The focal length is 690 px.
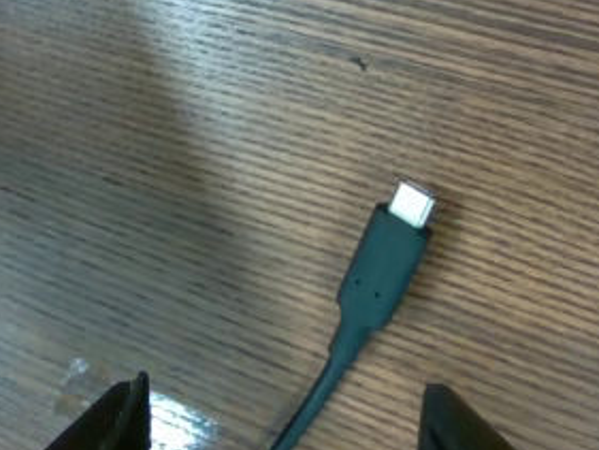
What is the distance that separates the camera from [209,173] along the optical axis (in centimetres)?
15.3

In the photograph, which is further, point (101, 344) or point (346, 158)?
point (101, 344)

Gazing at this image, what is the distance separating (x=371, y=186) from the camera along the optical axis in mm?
144

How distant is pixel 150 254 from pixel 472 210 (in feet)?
0.240

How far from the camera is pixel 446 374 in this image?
0.484ft

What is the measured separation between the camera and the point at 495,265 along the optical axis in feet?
0.462

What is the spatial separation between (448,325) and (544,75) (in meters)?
0.054

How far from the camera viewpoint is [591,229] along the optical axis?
13.5cm

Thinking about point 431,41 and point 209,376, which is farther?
point 209,376

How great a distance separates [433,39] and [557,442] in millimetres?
85

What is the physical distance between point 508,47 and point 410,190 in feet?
0.110

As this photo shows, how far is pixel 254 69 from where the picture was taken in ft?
0.480

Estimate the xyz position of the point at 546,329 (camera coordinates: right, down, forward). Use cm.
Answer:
(4.9, 2.0, 14.1)

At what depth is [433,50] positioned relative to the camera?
0.136 metres

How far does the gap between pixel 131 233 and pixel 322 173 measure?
0.159 feet

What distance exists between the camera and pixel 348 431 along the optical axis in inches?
6.14

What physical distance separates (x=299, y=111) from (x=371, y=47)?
20mm

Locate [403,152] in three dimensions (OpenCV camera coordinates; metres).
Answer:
(0.021, -0.015, 0.141)

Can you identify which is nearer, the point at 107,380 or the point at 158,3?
the point at 158,3

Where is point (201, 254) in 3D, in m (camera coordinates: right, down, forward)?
(-0.022, 0.007, 0.158)

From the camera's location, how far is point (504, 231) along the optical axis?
0.456 feet
